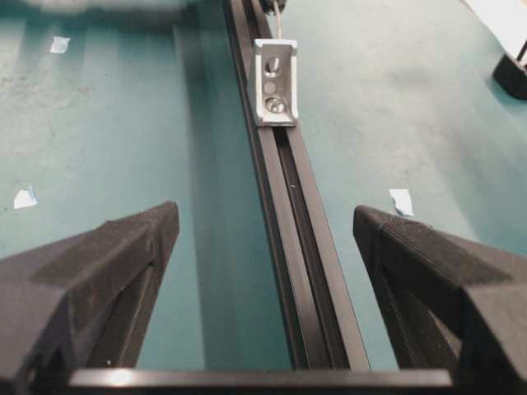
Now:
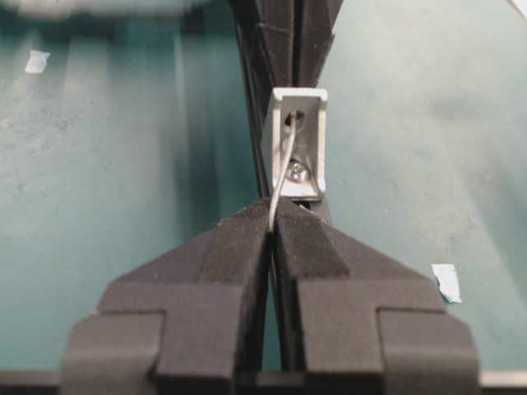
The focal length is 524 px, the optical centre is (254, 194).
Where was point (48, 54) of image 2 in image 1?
[69, 39]
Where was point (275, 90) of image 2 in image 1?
[256, 40]
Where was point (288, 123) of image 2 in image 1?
[268, 70]
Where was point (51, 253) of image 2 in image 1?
[81, 179]
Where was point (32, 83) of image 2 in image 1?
[57, 60]
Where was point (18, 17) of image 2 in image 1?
[41, 12]
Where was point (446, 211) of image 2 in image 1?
[402, 153]
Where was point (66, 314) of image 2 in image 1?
[96, 220]
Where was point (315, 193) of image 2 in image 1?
[290, 120]
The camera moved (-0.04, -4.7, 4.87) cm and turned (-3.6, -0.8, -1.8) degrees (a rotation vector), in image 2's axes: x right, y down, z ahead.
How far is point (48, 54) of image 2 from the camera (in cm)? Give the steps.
Match in image 1: (69, 39)
Lens distortion: small
Corrected for the turn = (69, 39) rotated by (3.6, 0.8, 1.8) degrees = (79, -2)
Disparity in y = -2 − 54 = -56 px
Pixels from centre = -2 − 194 = -196 px
Depth = (focal length × move down − pixels from centre × move ahead) / disparity = (524 × (-4.7) − (-196) × 4.87) / (-56) = (-2462.8 − (-954.52)) / (-56) = -1508.28 / (-56) = 26.9 cm
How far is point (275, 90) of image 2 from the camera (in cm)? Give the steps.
Match in image 1: (256, 40)
Lens distortion: small
Corrected for the turn = (256, 40) rotated by (3.6, 0.8, 1.8) degrees = (269, 4)
Disparity in y = 4 − 90 = -86 px
Pixels from centre = 4 − 194 = -190 px
Depth = (focal length × move down − pixels from centre × move ahead) / disparity = (524 × (-4.7) − (-190) × 4.87) / (-86) = (-2462.8 − (-925.3)) / (-86) = -1537.5 / (-86) = 17.9 cm
